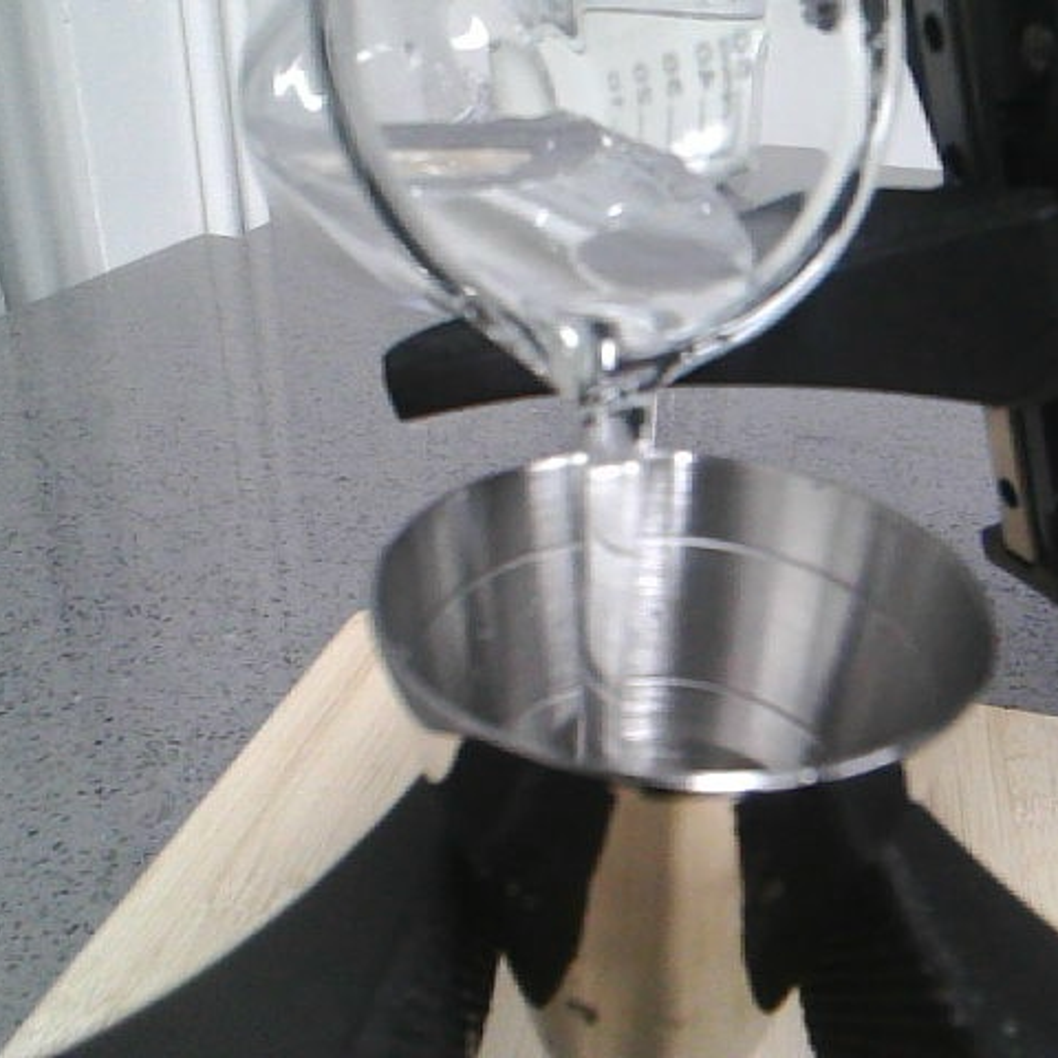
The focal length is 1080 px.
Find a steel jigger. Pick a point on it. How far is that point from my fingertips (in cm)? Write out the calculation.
Where the fingertips would meet: pixel (654, 794), depth ≈ 11.6 cm
Steel jigger: pixel (673, 662), depth ≈ 11.5 cm
Forward = object depth - fingertip depth = 11.5 - 11.6 = -0.1 cm
Right of the fingertips ≈ 0.2 cm
Down from the fingertips ≈ -1.4 cm
Straight-line distance = √(forward² + right² + down²) = √((-0.1)² + 0.2² + (-1.4)²) = 1.4 cm
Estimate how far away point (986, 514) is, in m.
0.477
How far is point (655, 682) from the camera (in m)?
0.116
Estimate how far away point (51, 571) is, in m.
0.385
